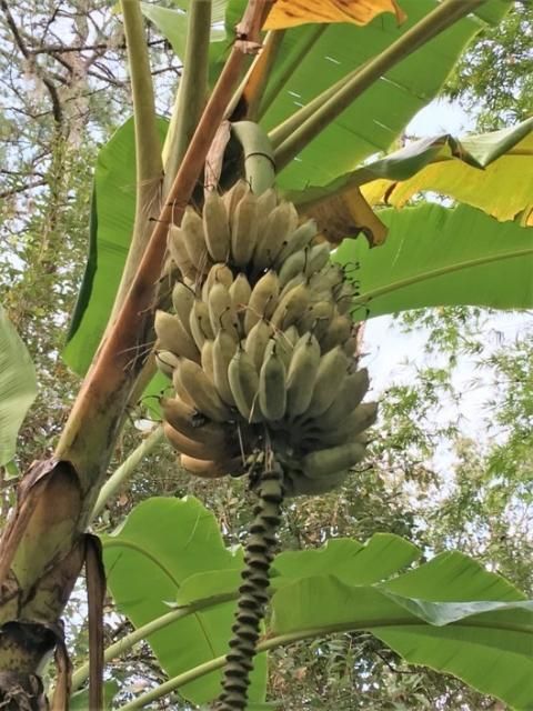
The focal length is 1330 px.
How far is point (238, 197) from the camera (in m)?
2.27
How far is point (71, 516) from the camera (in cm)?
241.0
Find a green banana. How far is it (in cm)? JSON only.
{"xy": [302, 374], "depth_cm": 201.1}
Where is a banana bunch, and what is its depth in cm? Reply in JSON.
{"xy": [261, 344], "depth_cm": 204.0}
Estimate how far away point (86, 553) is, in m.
2.43
